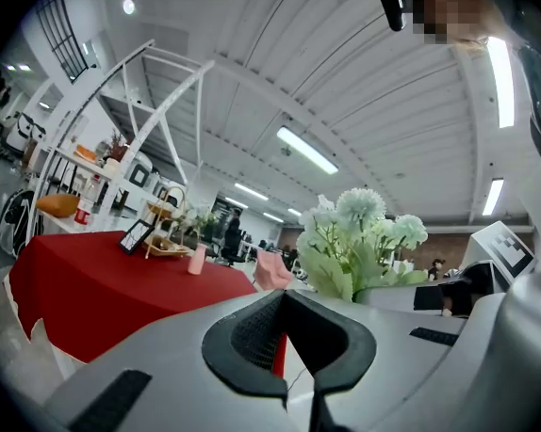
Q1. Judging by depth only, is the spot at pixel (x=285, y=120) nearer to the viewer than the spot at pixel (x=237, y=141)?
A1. Yes.

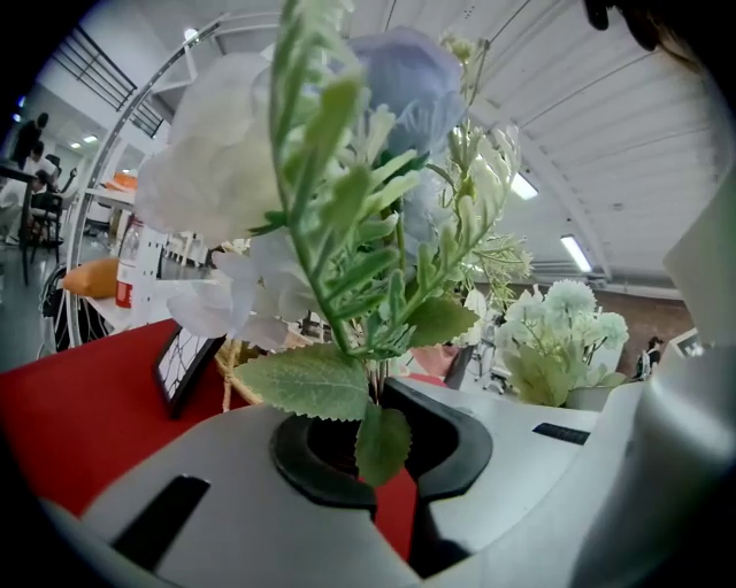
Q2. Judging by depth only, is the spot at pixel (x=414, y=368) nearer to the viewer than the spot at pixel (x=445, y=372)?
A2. No.

